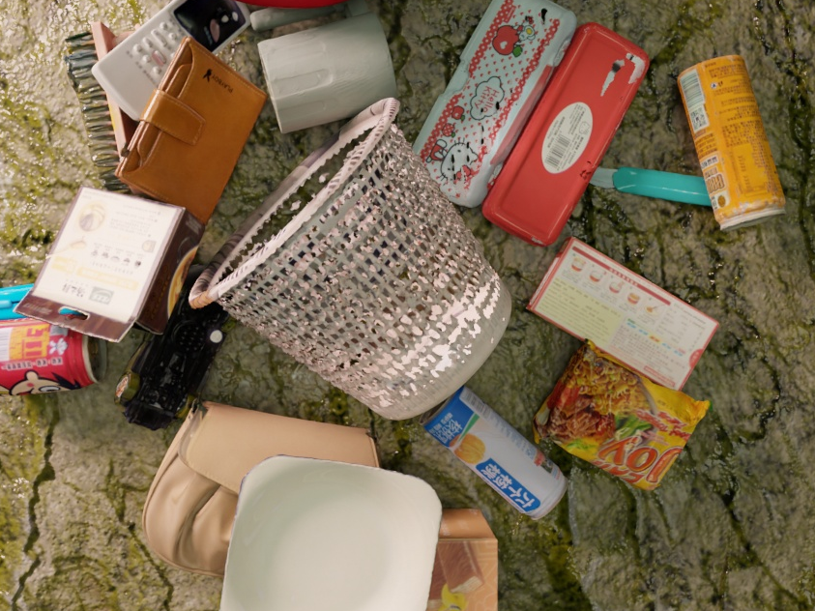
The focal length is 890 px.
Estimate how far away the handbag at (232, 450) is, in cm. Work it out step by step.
Endpoints: (168, 564), (361, 428)
Actual span ~ 20.2 cm
Apparent span = sqrt((361 - 168)**2 + (564 - 428)**2) = 236 px
Distance from the camera = focal length * actual span / apparent span = 890 * 20.2 / 236 = 76.2 cm
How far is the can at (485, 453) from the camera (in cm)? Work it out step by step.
Endpoints: (440, 405), (555, 505)
Actual span ~ 13.6 cm
Apparent span = sqrt((555 - 440)**2 + (505 - 405)**2) = 152 px
Distance from the camera = focal length * actual span / apparent span = 890 * 13.6 / 152 = 79.6 cm
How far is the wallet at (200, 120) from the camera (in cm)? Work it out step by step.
Endpoints: (221, 60), (155, 200)
Actual span ~ 13.1 cm
Apparent span = sqrt((221 - 155)**2 + (200 - 60)**2) = 155 px
Distance from the camera = focal length * actual span / apparent span = 890 * 13.1 / 155 = 75.2 cm
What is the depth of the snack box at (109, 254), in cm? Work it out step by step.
Endpoints: (136, 196), (84, 334)
Actual span ~ 12.4 cm
Apparent span = sqrt((136 - 84)**2 + (334 - 196)**2) = 147 px
Distance from the camera = focal length * actual span / apparent span = 890 * 12.4 / 147 = 75.1 cm
